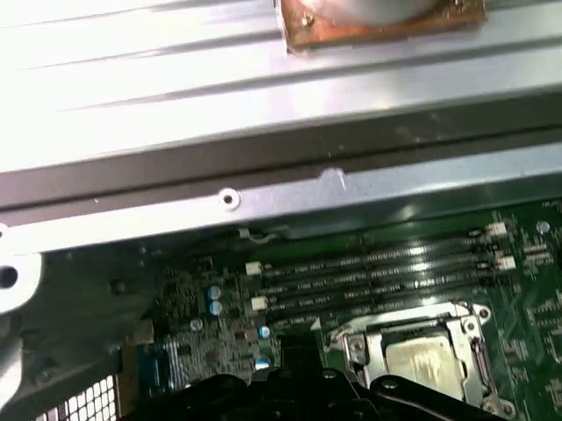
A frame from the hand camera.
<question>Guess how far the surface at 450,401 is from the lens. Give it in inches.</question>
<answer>3.8 in</answer>
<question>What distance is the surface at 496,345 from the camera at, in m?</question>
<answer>0.210 m</answer>
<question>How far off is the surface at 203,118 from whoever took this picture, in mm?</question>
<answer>260 mm</answer>
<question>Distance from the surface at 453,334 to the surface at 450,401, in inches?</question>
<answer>4.8 in</answer>
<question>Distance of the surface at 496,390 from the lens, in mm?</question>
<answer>201 mm</answer>
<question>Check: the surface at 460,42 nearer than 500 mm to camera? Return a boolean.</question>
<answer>True</answer>
